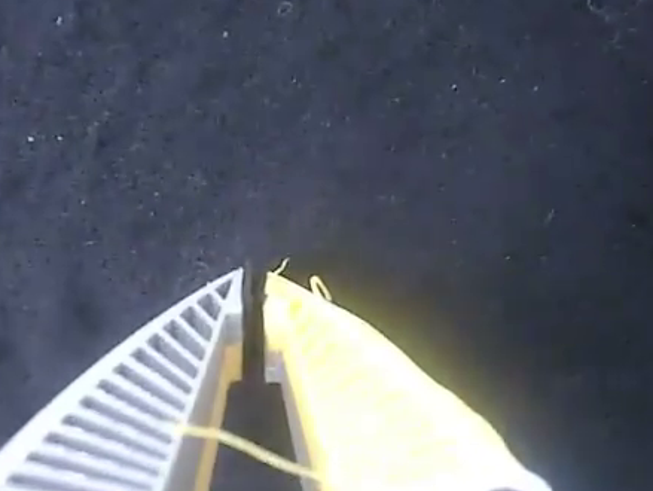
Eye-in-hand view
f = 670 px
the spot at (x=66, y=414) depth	9.3 centimeters
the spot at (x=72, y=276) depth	13.8 centimeters
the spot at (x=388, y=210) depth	13.3 centimeters
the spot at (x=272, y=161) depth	13.3 centimeters
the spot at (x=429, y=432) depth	8.9 centimeters
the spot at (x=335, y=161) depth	13.3 centimeters
